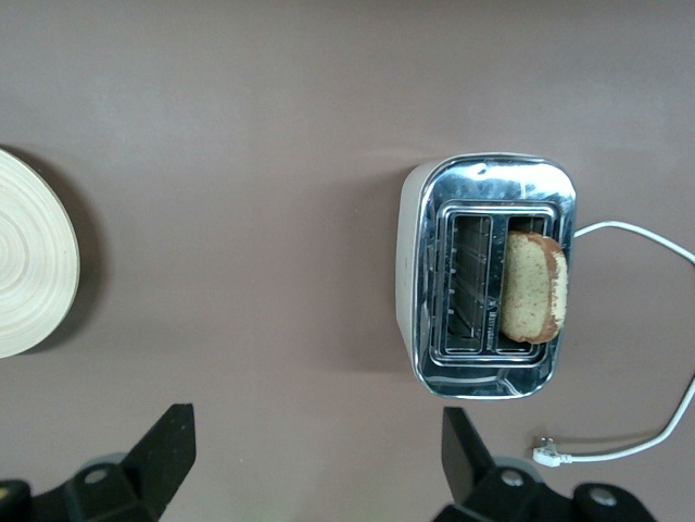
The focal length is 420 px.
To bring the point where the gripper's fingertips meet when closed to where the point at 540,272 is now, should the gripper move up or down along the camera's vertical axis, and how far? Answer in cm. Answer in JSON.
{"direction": "up", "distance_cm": 5.1}

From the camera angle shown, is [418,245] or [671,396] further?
[671,396]

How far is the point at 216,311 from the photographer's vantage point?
0.602 meters

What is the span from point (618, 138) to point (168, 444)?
0.638 metres

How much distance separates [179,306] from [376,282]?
11.16 inches

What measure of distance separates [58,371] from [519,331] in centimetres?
64.3

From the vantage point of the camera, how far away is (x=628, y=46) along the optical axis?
0.536 m

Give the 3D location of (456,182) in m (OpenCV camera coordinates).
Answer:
(0.099, -0.075, 0.392)

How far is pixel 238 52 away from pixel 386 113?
0.204 m

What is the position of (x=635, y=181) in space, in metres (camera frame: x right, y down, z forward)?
(0.390, -0.112, 0.569)

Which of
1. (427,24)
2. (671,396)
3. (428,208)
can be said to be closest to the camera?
(428,208)

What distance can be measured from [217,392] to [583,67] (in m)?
0.677

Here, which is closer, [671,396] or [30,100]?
[30,100]

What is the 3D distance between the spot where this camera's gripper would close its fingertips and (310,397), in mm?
490

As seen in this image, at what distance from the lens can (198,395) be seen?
24.72 inches

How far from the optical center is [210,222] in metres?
0.577

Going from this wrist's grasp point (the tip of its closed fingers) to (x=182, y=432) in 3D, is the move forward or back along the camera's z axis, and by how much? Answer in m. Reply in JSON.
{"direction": "back", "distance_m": 0.024}

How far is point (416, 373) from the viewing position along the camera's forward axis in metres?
0.436

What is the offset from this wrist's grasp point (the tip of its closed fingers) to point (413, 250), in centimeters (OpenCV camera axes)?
(7.4, -7.2, 25.8)

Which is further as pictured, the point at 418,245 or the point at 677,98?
the point at 677,98

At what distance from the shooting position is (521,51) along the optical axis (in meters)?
0.536

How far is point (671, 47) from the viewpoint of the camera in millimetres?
536

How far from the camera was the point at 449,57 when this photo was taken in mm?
537

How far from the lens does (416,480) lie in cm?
66.1

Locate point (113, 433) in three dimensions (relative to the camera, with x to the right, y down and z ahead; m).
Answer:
(-0.364, 0.262, 0.639)

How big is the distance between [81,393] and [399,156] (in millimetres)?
582

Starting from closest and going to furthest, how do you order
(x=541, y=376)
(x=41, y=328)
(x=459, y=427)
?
(x=459, y=427), (x=541, y=376), (x=41, y=328)
